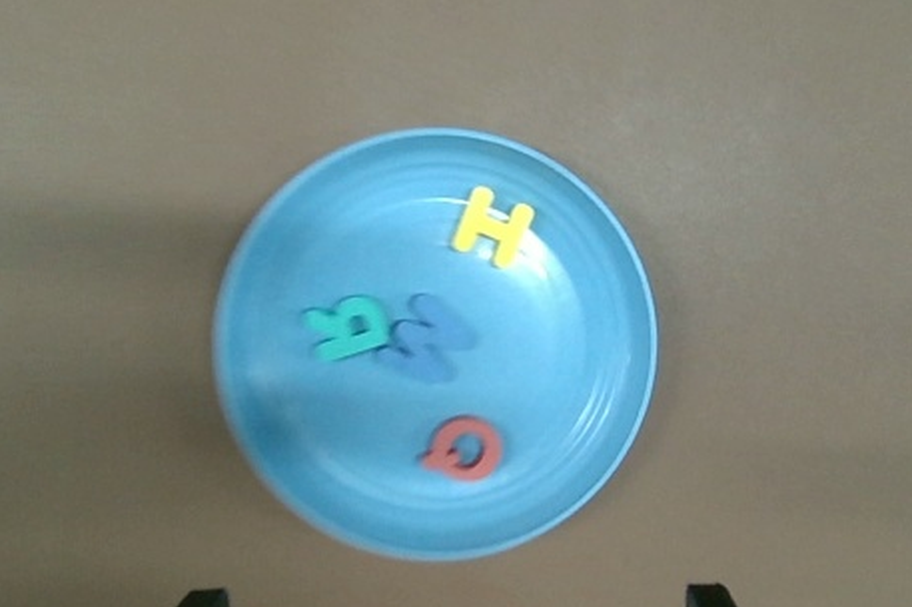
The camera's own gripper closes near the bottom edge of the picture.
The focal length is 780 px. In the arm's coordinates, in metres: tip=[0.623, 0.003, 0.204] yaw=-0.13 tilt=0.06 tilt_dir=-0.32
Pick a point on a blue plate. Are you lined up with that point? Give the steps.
Blue plate: at (434, 396)
Going straight down, the gripper lands at: (459, 384)
Offset right in the image: about -0.013 m
Offset up in the image: about -0.005 m
Image right, in the arm's axes = (cos(yaw), sin(yaw)) = (cos(-0.13), sin(-0.13)) = (0.992, -0.130)
Image up, in the arm's axes = (-sin(yaw), cos(yaw)) = (0.130, 0.992)
Move = offset right * image right + offset up * image up = -0.013 * (0.992, -0.130) + (-0.005) * (0.130, 0.992) = (-0.014, -0.003) m
New position = tip + move = (0.623, 0.003) + (-0.014, -0.003) = (0.609, 0.000) m
Distance to move = sqrt((-0.014)^2 + (-0.003)^2) = 0.014 m
Lined up (within 0.02 m)? 0.014 < 0.02, so yes
